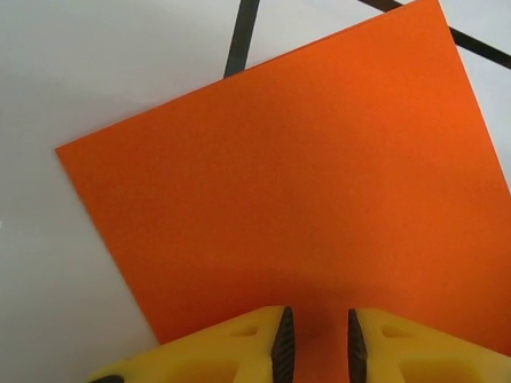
Distance, please: fingertips to the orange sheet seen at (x=328, y=180).
A: 0.031 meters B: 0.017 meters

A: 0.031 meters

